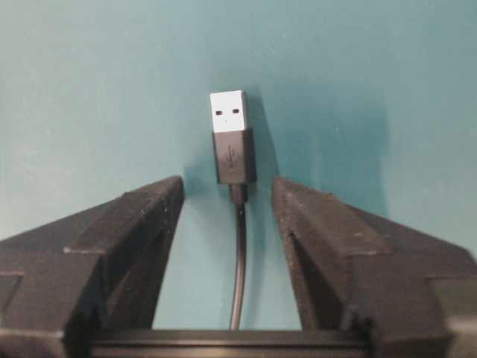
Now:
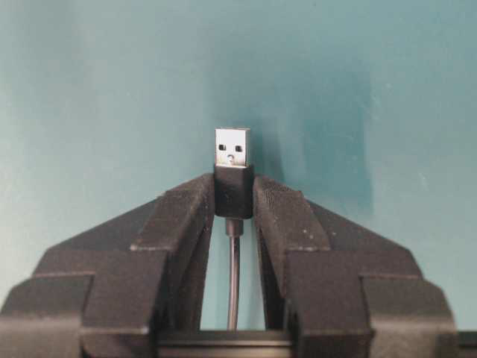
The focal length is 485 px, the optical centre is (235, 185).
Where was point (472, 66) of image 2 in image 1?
out of view
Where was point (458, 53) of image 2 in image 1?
out of view
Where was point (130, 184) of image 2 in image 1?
[43, 140]
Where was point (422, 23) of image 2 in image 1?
out of view
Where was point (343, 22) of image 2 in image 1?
out of view
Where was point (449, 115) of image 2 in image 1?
[340, 28]
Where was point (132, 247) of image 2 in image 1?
on the gripper
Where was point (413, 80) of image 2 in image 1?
out of view
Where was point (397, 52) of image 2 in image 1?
out of view
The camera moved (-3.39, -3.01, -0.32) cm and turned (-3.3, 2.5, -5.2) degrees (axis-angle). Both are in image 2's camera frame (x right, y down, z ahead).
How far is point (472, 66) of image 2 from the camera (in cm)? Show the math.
Match in image 1: out of view, so can't triangulate
Depth by eye ≈ 13.7 cm
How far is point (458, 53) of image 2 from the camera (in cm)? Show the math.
Match in image 1: out of view, so can't triangulate
Depth by eye ≈ 13.7 cm
